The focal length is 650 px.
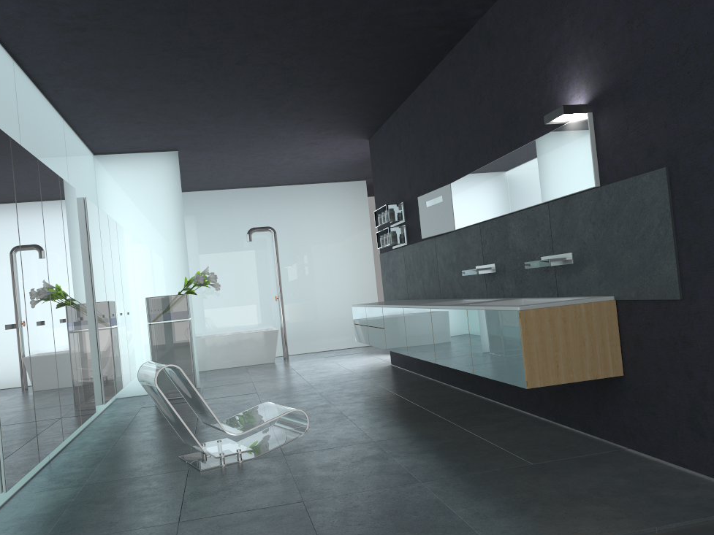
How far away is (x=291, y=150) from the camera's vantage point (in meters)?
11.1

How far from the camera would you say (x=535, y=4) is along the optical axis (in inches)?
208

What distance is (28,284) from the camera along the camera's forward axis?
14.7ft

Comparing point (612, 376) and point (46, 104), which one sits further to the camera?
point (46, 104)

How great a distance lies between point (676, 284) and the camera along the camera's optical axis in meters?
3.91

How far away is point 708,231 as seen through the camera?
3.65 meters

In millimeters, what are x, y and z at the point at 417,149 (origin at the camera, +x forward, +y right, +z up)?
(8473, 789, 1541)

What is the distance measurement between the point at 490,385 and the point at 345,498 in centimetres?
313

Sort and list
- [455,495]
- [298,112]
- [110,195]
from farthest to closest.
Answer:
1. [110,195]
2. [298,112]
3. [455,495]

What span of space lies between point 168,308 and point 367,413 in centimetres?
393

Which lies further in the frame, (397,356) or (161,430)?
(397,356)

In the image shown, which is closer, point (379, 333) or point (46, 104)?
point (46, 104)

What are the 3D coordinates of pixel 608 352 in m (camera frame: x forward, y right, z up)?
(4.50, 1.74, -0.59)

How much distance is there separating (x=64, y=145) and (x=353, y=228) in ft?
25.0

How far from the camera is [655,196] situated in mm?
4034

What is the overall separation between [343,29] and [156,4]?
1.76 m

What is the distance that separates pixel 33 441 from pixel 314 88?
17.1 feet

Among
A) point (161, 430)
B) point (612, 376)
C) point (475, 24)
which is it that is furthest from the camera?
point (161, 430)

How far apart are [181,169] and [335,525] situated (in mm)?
9270

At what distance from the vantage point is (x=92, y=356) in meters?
6.81

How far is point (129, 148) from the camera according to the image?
9857mm

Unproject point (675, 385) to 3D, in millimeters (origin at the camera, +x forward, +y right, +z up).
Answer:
(4021, 1975, -730)

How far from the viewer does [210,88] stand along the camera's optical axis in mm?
7508
